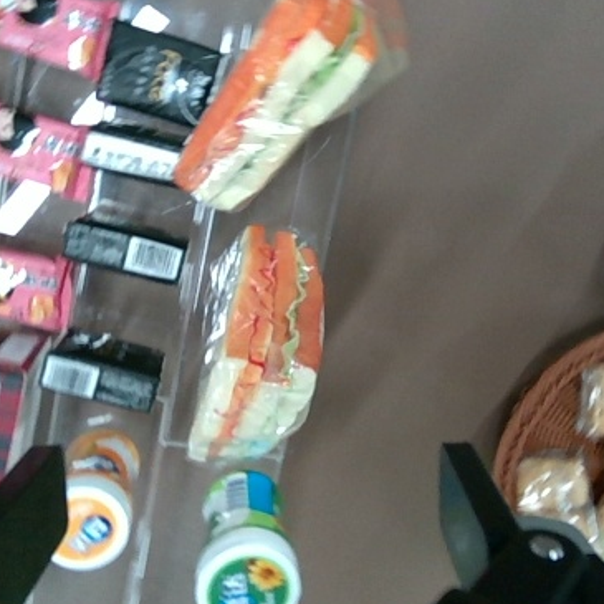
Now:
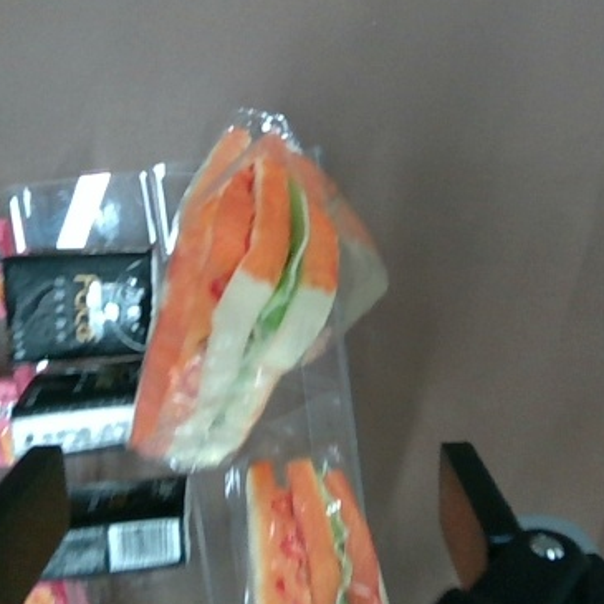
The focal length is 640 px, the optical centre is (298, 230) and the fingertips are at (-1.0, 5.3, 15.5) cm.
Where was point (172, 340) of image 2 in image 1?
[241, 84]
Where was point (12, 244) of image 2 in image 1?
[115, 16]
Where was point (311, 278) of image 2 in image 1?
[359, 51]
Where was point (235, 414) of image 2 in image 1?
[264, 160]
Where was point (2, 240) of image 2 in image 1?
[105, 14]
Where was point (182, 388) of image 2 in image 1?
[235, 126]
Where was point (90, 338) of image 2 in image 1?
[158, 99]
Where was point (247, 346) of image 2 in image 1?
[295, 97]
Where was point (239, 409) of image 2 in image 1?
[268, 155]
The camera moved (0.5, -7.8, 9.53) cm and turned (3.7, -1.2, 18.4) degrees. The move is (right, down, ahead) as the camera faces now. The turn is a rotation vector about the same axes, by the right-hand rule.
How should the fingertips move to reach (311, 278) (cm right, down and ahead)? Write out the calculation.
Same point in image 1: (359, 51)
Lens distortion: small
Corrected for the turn = (359, 51) rotated by (-3.7, 1.2, -18.4) degrees = (319, 82)
Shift in y = 82 - 278 = -196 px
Pixels from centre = 82 - 230 = -148 px
Depth = (focal length * move down - pixels from centre * move ahead) / shift = (640 * (-7.8) - (-148) * 9.53) / (-196) = (-4992 - (-1410.44)) / (-196) = -3581.56 / (-196) = 18.3 cm
Right of the camera = (x - centre x) * depth / focal length = (311 - 298) * 18.3 / 640 = 0.4 cm
Down from the camera = (y - centre y) * depth / focal length = (278 - 230) * 18.3 / 640 = 1.4 cm
Offset = (right, down, depth) - fingertips = (0.4, 1.4, 18.3) - (-1.0, 5.3, 15.5) = (1.4, -3.9, 2.8) cm
Would closing now pinch that exact spot? no
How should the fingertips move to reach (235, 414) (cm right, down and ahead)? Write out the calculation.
Same point in image 1: (264, 160)
Lens distortion: small
Corrected for the turn = (264, 160) rotated by (-3.7, 1.2, -18.4) degrees = (264, 213)
Shift in y = 213 - 414 = -201 px
Pixels from centre = 213 - 230 = -17 px
Depth = (focal length * move down - pixels from centre * move ahead) / shift = (640 * (-7.8) - (-17) * 9.53) / (-201) = (-4992 - (-162.01)) / (-201) = -4829.99 / (-201) = 24.0 cm
Right of the camera = (x - centre x) * depth / focal length = (235 - 298) * 24.0 / 640 = -2.4 cm
Down from the camera = (y - centre y) * depth / focal length = (414 - 230) * 24.0 / 640 = 6.9 cm
Offset = (right, down, depth) - fingertips = (-2.4, 6.9, 24.0) - (-1.0, 5.3, 15.5) = (-1.4, 1.6, 8.5) cm
Would closing now pinch that exact spot? no
